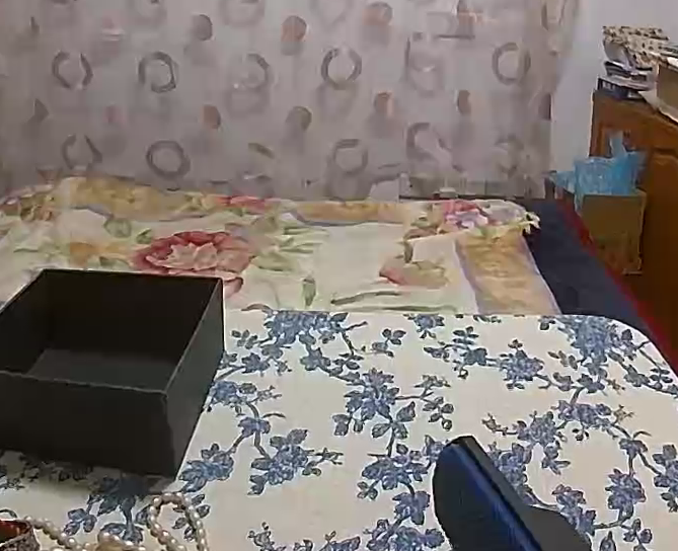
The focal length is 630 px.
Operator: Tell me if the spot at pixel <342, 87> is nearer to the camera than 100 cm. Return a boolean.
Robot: false
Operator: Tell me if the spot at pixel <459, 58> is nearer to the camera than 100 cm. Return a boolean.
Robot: false
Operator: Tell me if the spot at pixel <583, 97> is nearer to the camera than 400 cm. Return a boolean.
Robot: true
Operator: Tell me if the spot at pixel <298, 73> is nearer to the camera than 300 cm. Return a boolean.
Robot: true
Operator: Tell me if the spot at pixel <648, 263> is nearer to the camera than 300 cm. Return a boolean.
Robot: true
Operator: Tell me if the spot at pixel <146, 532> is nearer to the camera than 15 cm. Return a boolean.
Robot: false
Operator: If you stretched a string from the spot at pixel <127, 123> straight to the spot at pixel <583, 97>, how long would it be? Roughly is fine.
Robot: 173 cm
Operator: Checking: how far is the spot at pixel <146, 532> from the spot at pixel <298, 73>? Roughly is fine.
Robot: 202 cm
